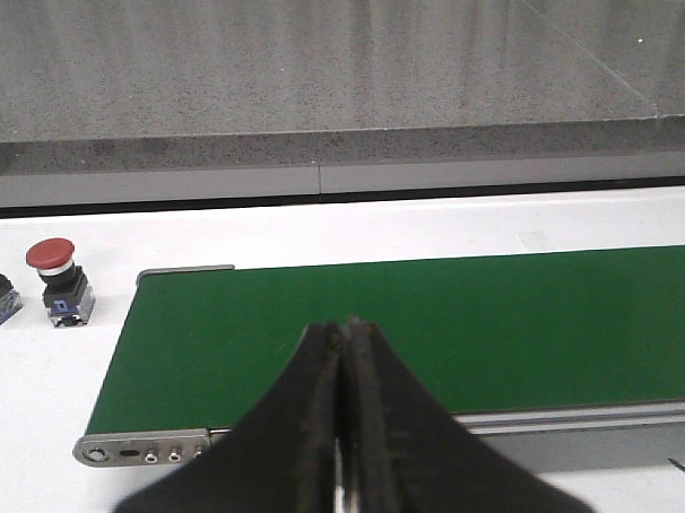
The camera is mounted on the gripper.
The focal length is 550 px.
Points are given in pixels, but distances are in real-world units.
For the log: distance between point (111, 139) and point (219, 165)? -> Around 115 millimeters.
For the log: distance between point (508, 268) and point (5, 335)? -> Around 444 millimeters.
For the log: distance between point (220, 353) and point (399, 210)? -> Around 319 millimeters.
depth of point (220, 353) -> It's about 391 millimeters away.
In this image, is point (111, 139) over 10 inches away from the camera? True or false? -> true
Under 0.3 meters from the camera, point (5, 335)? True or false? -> false
